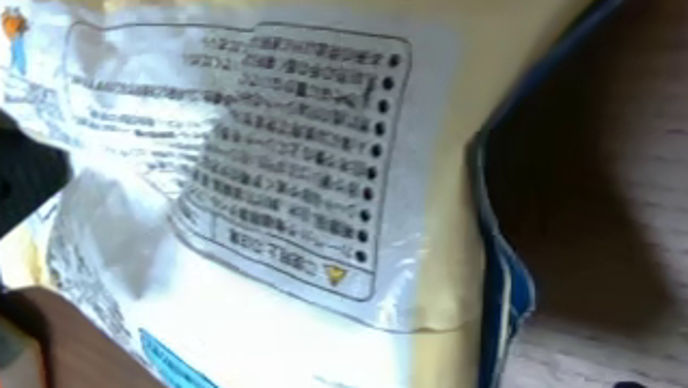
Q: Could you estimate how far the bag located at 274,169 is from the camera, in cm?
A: The estimated depth of the bag located at 274,169 from the camera is 10.3 centimeters.
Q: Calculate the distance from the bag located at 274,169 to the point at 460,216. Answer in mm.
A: A string stretched from the bag located at 274,169 to the point at 460,216 would measure 29 millimeters.
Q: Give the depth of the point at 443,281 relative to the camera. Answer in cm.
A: The point at 443,281 lies at roughly 9.1 centimeters from the camera.
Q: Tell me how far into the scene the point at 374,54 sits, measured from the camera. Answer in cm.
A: The camera is separated from the point at 374,54 by 9.3 centimeters.
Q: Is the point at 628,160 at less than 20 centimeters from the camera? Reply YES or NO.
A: YES
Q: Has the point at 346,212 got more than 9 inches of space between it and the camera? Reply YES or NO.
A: NO
